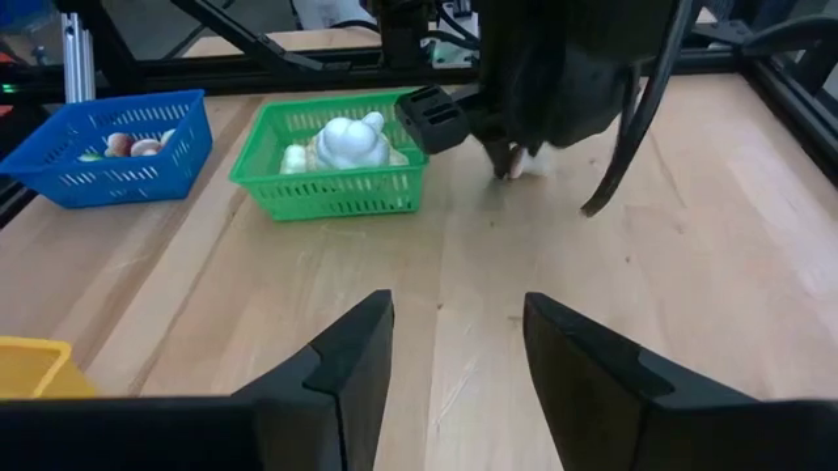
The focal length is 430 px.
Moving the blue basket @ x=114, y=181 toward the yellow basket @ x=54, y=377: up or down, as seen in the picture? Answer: Down
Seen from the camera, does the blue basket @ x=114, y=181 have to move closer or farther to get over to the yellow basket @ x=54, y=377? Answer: Closer
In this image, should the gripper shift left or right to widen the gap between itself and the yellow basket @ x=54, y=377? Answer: Right
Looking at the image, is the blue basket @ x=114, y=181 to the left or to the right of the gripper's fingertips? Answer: Left
